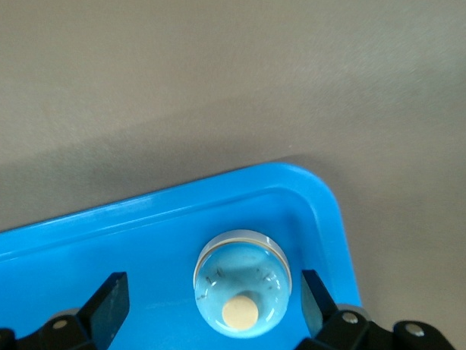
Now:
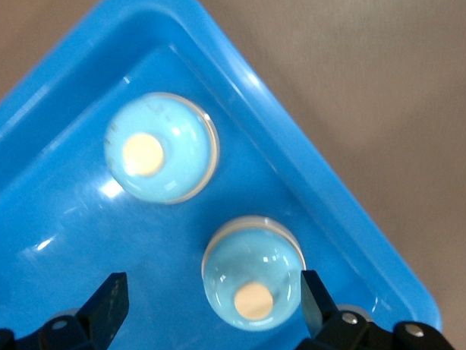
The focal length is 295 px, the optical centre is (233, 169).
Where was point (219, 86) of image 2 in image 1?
[314, 256]
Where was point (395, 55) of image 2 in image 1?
[456, 280]
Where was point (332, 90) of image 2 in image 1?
[394, 284]
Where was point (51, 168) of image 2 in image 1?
[130, 242]
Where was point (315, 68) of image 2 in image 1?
[390, 262]
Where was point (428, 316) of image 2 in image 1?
out of view
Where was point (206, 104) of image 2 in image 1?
[291, 252]
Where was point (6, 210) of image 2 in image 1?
[71, 257]
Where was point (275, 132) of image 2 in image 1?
hidden
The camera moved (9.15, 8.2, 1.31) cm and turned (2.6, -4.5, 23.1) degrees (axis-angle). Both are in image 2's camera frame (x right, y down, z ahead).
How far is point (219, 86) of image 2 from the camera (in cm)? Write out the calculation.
Match in image 1: (314, 256)
Lens distortion: small
Without the rotation = (314, 256) rotated by (-2.6, 4.5, -23.1) degrees = (372, 228)
Shift in x = 372 - 219 = 153 px
Pixels from centre = 372 - 233 = 139 px
Depth = (focal length * move right - pixels from centre * move ahead) / shift = (295 * 9.15 - 139 * 1.31) / 153 = (2699.25 - 182.09) / 153 = 2517.16 / 153 = 16.5 cm
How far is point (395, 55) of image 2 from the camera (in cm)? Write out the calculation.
Match in image 1: (456, 280)
Lens distortion: small
Without the rotation = (456, 280) rotated by (-2.6, 4.5, -23.1) degrees = (529, 194)
Shift in y = 194 - 55 = 139 px
Pixels from centre = 194 - 169 = 25 px
Depth = (focal length * move down - pixels from centre * move ahead) / shift = (295 * 8.2 - 25 * 1.31) / 139 = (2419 - 32.75) / 139 = 2386.25 / 139 = 17.2 cm
